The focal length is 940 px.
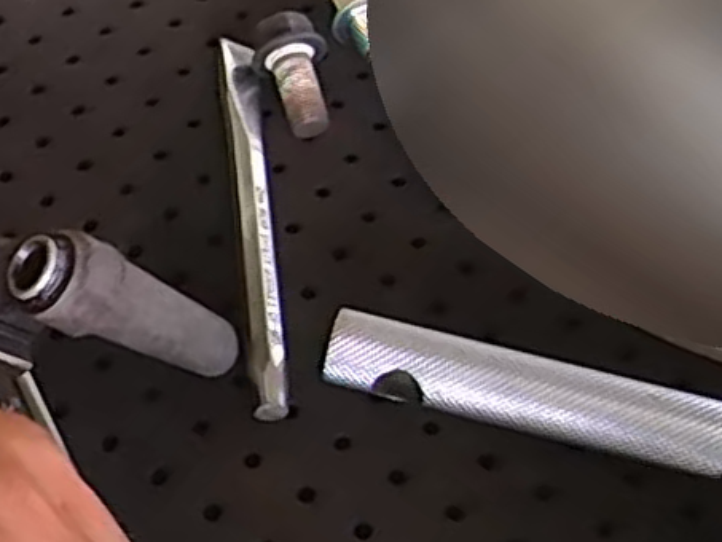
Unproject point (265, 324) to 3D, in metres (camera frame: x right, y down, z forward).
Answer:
(-0.025, 0.014, 0.244)

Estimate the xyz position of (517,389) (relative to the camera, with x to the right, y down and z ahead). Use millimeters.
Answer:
(38, 29, 233)

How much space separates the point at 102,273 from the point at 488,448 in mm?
105

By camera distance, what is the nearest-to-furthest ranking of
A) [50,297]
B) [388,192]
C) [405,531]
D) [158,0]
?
[50,297]
[405,531]
[388,192]
[158,0]

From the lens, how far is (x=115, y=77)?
0.30 m

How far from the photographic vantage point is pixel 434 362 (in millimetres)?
233

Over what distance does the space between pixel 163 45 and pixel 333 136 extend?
2.65 inches

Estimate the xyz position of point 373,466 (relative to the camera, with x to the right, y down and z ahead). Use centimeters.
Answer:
(0.3, 4.8, 23.4)

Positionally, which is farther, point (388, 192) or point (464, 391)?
point (388, 192)

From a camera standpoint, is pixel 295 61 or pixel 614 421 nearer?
pixel 614 421

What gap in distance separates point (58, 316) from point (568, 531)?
129 millimetres

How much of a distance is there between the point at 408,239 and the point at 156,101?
0.09 metres

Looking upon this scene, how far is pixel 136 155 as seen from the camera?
28.3 cm

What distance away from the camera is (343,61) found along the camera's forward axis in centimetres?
30.9

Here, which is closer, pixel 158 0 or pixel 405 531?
pixel 405 531

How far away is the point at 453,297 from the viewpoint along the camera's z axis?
0.862ft

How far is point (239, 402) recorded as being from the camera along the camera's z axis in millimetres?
240

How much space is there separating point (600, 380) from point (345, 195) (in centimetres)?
9.4

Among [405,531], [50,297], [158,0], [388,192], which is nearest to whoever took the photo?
[50,297]

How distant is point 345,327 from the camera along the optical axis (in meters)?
0.24

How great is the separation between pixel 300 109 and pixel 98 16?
8.3 cm

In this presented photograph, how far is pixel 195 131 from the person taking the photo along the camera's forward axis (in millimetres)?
289

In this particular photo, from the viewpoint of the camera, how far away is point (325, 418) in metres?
0.24
